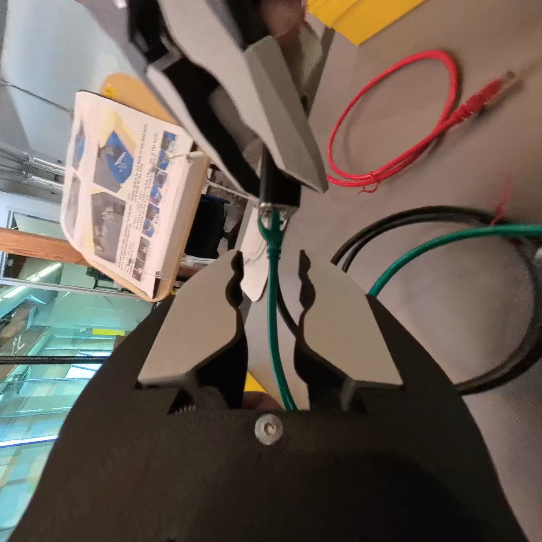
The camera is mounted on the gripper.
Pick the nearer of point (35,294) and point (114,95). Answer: point (114,95)
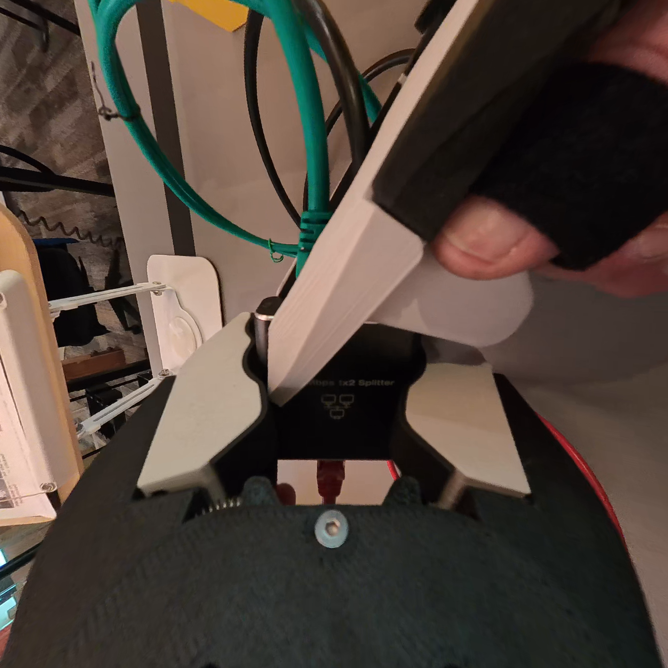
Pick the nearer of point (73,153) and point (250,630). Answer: point (250,630)
